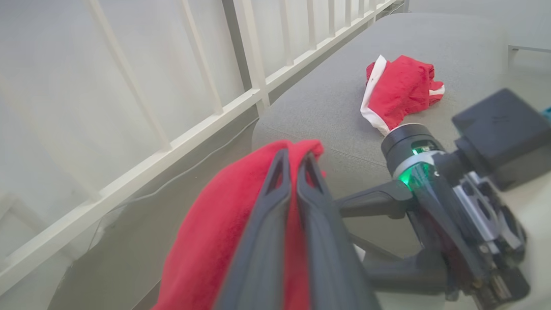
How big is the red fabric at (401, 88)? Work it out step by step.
Actual span ~ 13.5 cm
Endpoints: (386, 62), (416, 112)
Apparent span = sqrt((416 - 386)**2 + (112 - 62)**2) = 58 px
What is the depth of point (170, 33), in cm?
88.9
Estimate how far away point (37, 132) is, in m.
0.468
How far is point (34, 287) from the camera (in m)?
0.558
